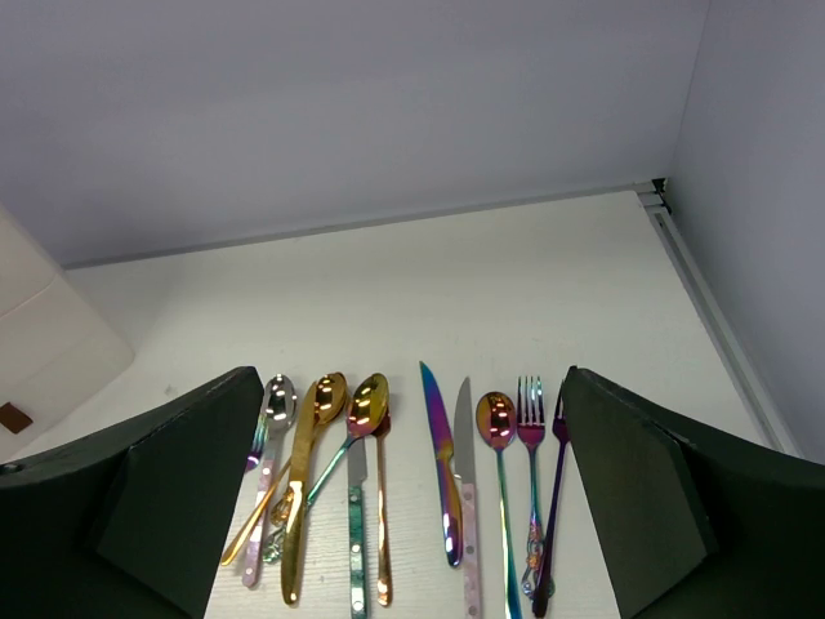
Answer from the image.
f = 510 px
[request] In a mirror-image copy of the picture, is the purple-teal fork at pixel (x=531, y=399) farther right than the gold spoon at pixel (x=328, y=393)?
[reply] no
[request] After turning the image 90 degrees clockwise, is the gold spoon at pixel (x=328, y=393) above or below the purple-teal fork at pixel (x=531, y=399)?
[reply] above
